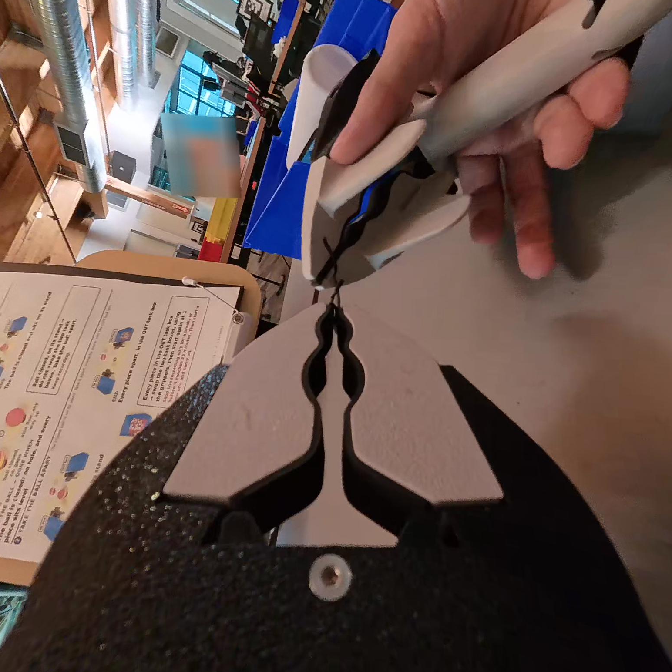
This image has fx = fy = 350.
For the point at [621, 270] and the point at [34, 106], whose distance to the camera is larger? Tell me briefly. Farther: the point at [34, 106]
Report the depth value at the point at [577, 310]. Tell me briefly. Its depth is about 15.8 centimetres.
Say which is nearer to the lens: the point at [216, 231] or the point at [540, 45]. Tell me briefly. It's the point at [540, 45].
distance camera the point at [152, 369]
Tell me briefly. Roughly 36.5 centimetres from the viewpoint.
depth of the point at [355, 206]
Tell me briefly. Roughly 16.4 centimetres from the viewpoint.
